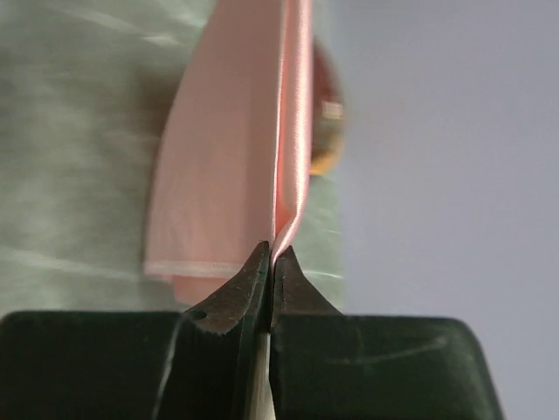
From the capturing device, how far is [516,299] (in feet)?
1.260

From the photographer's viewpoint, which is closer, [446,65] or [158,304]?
[158,304]

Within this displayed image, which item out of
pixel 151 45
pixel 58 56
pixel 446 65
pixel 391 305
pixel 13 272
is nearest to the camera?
pixel 13 272

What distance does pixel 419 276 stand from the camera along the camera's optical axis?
1.494ft

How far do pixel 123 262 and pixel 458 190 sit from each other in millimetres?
376

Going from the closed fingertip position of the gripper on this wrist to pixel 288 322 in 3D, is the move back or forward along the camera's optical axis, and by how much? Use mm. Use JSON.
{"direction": "back", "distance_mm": 116}

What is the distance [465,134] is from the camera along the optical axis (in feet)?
1.340

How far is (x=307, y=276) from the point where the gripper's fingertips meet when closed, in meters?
0.324

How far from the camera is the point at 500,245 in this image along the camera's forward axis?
392 mm

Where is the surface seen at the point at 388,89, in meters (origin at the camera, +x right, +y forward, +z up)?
(0.140, 0.469, 0.162)

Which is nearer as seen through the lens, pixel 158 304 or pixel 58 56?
pixel 58 56

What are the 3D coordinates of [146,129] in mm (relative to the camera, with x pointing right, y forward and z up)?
(-121, 295, 67)

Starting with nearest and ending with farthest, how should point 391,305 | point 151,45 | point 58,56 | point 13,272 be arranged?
point 13,272 → point 58,56 → point 151,45 → point 391,305

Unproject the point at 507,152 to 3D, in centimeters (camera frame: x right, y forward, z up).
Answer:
(24.9, 38.2, 6.2)

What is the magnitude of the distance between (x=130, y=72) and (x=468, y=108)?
36.8 centimetres

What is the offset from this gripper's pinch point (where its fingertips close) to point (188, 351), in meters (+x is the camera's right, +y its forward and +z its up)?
(-0.005, -0.112, 0.003)

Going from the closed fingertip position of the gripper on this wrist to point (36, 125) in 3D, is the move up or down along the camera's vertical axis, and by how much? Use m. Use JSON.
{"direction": "up", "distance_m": 0.075}

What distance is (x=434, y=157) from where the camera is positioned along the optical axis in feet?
1.426

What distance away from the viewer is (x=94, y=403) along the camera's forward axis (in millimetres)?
29

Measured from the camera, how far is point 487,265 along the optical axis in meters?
0.402

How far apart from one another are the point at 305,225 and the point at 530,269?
26.5cm

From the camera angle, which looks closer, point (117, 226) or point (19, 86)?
point (19, 86)

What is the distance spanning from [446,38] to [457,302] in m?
0.326

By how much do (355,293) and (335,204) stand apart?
139 millimetres

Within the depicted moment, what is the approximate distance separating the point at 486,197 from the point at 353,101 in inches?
8.84

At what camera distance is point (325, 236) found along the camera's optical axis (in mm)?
504

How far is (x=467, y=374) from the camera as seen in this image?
30 mm
